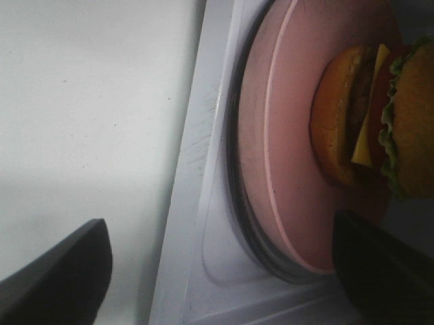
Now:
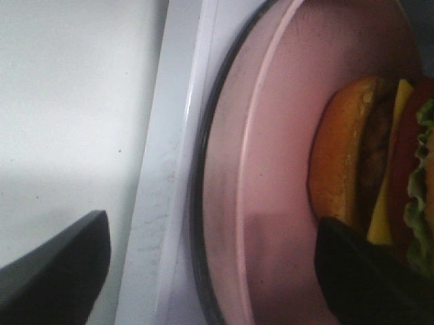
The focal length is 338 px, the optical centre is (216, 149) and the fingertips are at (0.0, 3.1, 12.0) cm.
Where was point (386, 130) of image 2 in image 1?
[368, 81]
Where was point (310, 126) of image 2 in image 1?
[313, 83]
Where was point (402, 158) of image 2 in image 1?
[378, 98]
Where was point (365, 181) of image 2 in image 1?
[352, 119]
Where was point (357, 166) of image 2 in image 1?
[347, 109]
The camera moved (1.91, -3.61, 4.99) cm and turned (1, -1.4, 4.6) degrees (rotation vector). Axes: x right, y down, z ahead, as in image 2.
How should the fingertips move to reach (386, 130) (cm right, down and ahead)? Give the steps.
Same point in image 1: (368, 81)
Lens distortion: small
With the camera's turn undone = (368, 81) rotated by (-1, 1.4, -4.6) degrees = (372, 74)
Disparity in y = 74 - 130 = -56 px
Pixels from centre = 74 - 149 = -75 px
Depth = (focal length * move down - pixels from centre * move ahead) / disparity = (338 * (-3.61) - (-75) * 4.99) / (-56) = (-1220.18 - (-374.25)) / (-56) = -845.93 / (-56) = 15.1 cm
Right of the camera = (x - centre x) * depth / focal length = (386 - 216) * 15.1 / 338 = 7.6 cm
Down from the camera = (y - centre y) * depth / focal length = (130 - 149) * 15.1 / 338 = -0.8 cm
From the fingertips = (right, down, depth) - fingertips = (7.6, -0.8, 15.1) - (0.0, 3.1, 12.0) = (7.6, -3.9, 3.1) cm
Between the fingers? no
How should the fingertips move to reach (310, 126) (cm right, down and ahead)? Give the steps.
Same point in image 1: (313, 83)
Lens distortion: small
With the camera's turn undone = (313, 83) rotated by (-1, 1.4, -4.6) degrees = (316, 81)
Disparity in y = 81 - 126 = -45 px
Pixels from centre = 81 - 149 = -68 px
Depth = (focal length * move down - pixels from centre * move ahead) / disparity = (338 * (-3.61) - (-68) * 4.99) / (-45) = (-1220.18 - (-339.32)) / (-45) = -880.86 / (-45) = 19.6 cm
Right of the camera = (x - centre x) * depth / focal length = (310 - 216) * 19.6 / 338 = 5.5 cm
Down from the camera = (y - centre y) * depth / focal length = (126 - 149) * 19.6 / 338 = -1.3 cm
From the fingertips = (right, down, depth) - fingertips = (5.5, -1.3, 19.6) - (0.0, 3.1, 12.0) = (5.5, -4.4, 7.6) cm
Between the fingers? no
